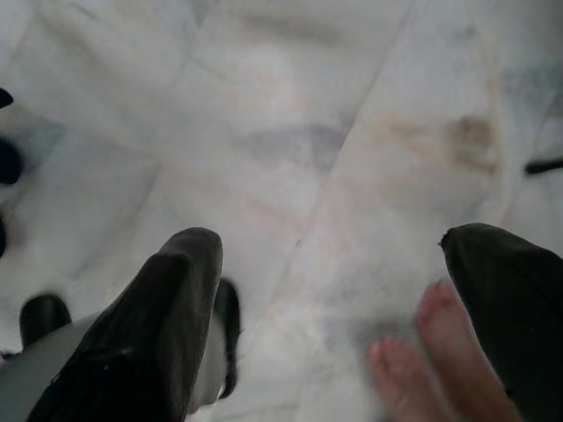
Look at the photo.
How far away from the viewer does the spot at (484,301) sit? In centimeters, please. Around 8.1 centimeters.
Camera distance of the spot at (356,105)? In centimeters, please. Depth: 63.6 centimeters.
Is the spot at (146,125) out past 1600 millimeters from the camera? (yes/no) No.
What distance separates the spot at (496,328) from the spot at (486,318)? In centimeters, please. 0.4 centimeters
